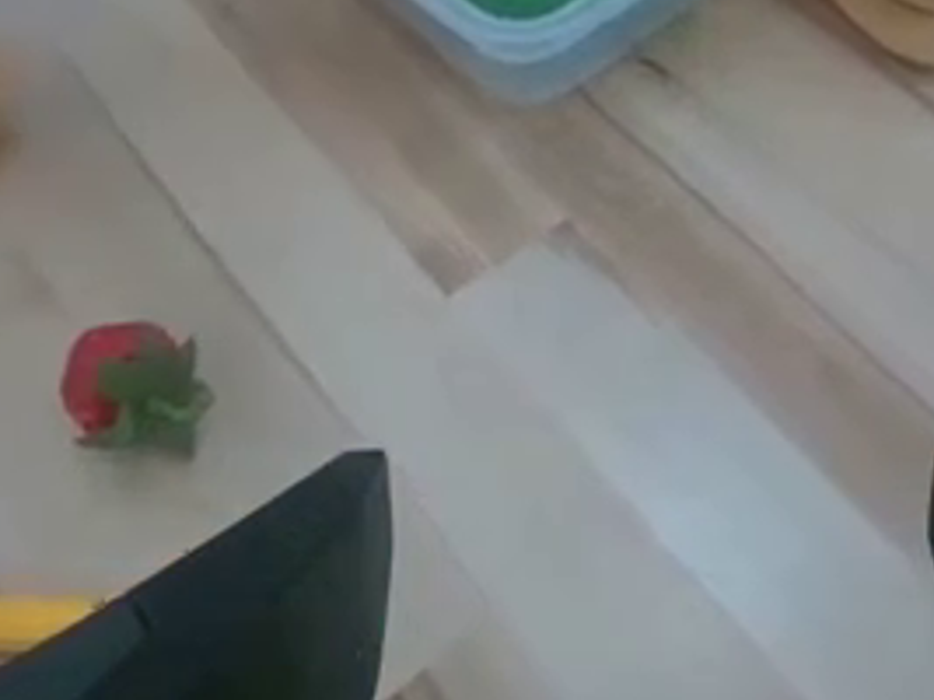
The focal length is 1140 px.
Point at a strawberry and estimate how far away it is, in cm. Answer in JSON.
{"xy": [138, 397], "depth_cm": 28.6}
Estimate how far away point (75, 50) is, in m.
0.379
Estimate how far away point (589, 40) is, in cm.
34.2
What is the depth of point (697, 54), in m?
0.372
